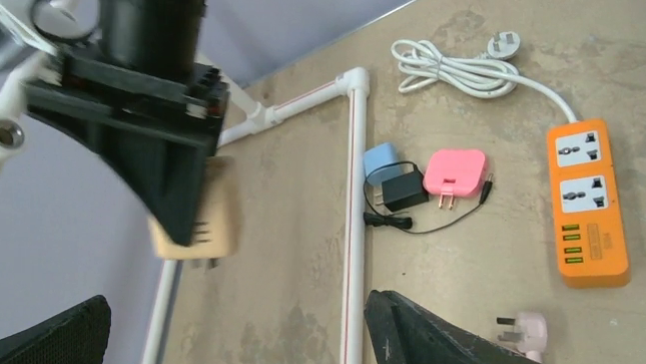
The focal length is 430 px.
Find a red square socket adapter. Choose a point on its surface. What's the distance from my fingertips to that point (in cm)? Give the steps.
Where the fingertips would meet: pixel (245, 299), depth ≈ 14.8 cm
Red square socket adapter: pixel (455, 169), depth ≈ 49.8 cm
Forward = object depth - fingertip depth = 49.8 - 14.8 = 35.0 cm
Right of the fingertips ≈ 22.4 cm
Down from the fingertips ≈ -9.2 cm
Distance = √(forward² + right² + down²) = √(35.0² + 22.4² + (-9.2)²) = 42.6 cm
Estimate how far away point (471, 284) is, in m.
0.448
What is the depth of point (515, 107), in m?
0.500
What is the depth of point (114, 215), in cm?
75.1
